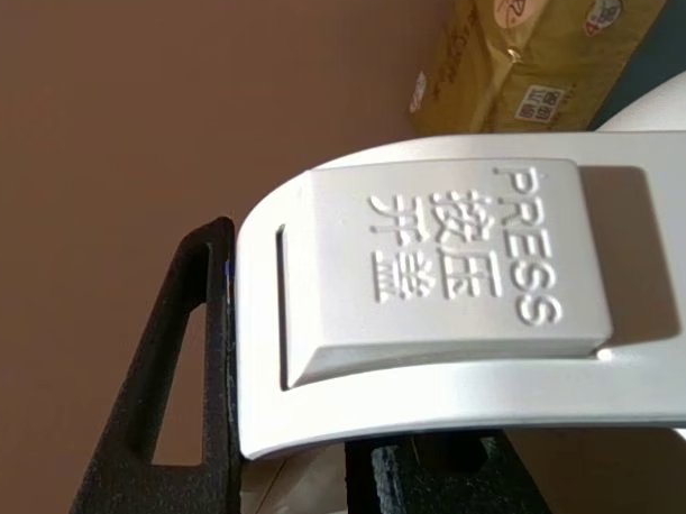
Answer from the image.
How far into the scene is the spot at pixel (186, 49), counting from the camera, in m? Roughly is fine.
0.47 metres
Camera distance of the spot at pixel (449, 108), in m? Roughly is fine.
0.44 metres
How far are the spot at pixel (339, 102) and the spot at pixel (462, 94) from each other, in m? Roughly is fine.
0.11 metres
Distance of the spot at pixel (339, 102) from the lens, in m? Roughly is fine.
0.51 metres
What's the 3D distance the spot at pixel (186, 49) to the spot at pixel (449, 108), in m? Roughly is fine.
0.17 metres
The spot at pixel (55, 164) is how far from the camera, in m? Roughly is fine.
0.45 metres
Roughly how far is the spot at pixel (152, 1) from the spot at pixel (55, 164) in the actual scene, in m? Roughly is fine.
0.12 metres
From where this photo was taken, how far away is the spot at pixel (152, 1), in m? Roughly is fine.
0.45 metres
